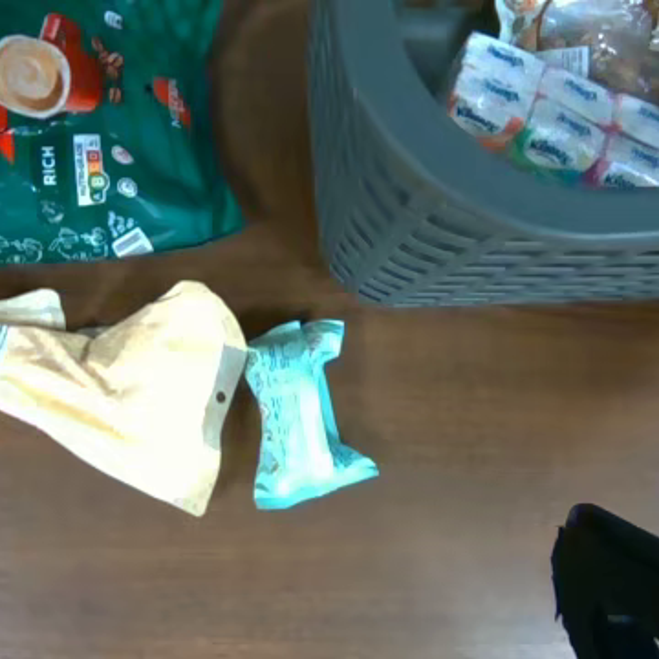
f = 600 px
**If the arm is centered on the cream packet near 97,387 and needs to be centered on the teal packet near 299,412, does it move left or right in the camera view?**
right

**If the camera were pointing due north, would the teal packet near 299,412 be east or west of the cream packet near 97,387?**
east

